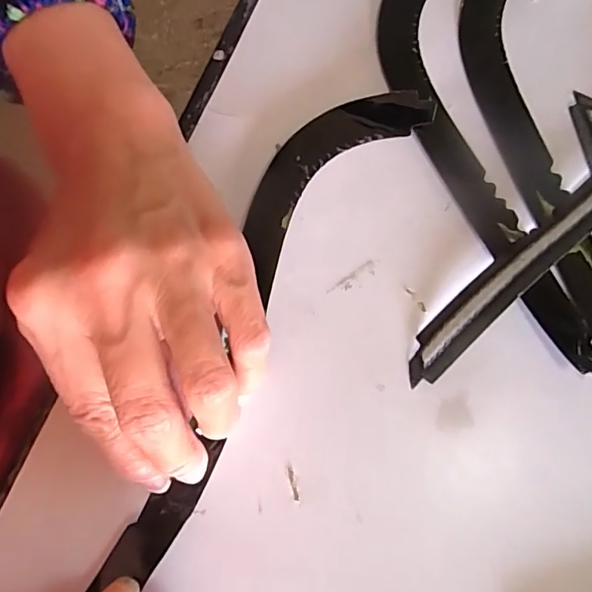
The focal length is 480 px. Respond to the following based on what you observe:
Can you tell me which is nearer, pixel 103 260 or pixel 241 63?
pixel 103 260

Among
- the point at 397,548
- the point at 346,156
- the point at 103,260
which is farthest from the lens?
the point at 346,156

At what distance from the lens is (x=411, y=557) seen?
183mm

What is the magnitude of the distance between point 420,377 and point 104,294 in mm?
118

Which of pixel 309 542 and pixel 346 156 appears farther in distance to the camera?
pixel 346 156

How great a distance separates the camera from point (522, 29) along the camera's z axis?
20.9cm

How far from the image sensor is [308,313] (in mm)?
200

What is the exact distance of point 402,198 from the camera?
203 millimetres

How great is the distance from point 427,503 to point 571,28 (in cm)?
21.5

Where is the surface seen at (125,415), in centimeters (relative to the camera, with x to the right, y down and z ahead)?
(-4.9, 3.5, 14.5)

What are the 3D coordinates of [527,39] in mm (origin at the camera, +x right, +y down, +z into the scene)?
(104, -115, 208)

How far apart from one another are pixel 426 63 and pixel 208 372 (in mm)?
163

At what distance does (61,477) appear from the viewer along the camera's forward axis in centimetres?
20.2

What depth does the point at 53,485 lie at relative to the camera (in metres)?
0.202

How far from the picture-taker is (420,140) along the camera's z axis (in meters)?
0.203

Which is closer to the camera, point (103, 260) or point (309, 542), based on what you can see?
point (103, 260)

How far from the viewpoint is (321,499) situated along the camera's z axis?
18.8 cm

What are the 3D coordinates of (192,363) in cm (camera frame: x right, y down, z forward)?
(-3.0, 2.0, 14.5)

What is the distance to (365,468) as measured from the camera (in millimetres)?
188

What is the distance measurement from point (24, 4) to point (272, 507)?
0.213 meters

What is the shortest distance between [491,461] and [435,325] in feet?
0.186

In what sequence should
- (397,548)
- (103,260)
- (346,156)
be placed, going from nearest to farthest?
(103,260)
(397,548)
(346,156)

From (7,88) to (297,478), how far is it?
215 millimetres
